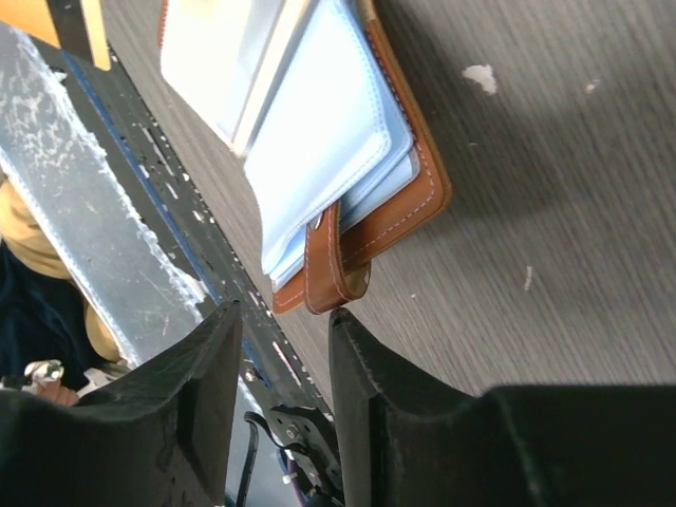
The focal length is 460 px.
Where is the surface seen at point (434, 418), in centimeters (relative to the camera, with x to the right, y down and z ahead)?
(0.9, 1.6, 4.4)

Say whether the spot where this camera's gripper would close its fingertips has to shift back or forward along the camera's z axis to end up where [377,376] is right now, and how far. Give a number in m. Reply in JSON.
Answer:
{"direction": "back", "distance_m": 0.060}

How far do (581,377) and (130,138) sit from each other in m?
0.292

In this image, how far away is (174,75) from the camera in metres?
0.205

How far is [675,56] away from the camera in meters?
0.102

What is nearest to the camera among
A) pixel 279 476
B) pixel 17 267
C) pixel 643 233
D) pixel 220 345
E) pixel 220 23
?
pixel 220 345

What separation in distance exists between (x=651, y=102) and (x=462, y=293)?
0.279ft

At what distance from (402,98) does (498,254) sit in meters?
0.065

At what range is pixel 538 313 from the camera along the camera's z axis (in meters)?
0.157

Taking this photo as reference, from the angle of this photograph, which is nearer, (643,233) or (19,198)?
(643,233)

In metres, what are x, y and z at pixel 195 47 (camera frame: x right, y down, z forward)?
(-0.059, -0.085, 0.184)

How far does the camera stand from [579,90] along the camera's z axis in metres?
0.117

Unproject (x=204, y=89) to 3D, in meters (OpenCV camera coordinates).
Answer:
(-0.058, -0.072, 0.195)

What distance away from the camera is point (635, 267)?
0.425ft

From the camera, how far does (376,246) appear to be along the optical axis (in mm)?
132

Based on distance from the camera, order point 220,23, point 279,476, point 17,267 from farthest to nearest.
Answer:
point 17,267 → point 279,476 → point 220,23

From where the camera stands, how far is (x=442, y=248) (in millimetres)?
171

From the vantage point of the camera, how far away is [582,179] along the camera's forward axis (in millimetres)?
127

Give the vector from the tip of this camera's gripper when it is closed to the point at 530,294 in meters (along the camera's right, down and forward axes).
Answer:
(0.081, -0.007, 0.007)

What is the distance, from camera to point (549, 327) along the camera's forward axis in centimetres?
15.7

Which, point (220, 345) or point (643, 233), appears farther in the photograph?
point (643, 233)

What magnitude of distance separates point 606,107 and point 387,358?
8.0cm

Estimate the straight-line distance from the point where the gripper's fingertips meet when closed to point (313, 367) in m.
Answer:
0.151

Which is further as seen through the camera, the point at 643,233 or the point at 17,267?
the point at 17,267

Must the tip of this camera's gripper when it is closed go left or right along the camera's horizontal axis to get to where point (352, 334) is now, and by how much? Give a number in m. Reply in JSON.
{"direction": "right", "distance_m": 0.021}

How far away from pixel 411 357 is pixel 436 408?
149 mm

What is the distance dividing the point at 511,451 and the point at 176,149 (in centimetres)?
26.7
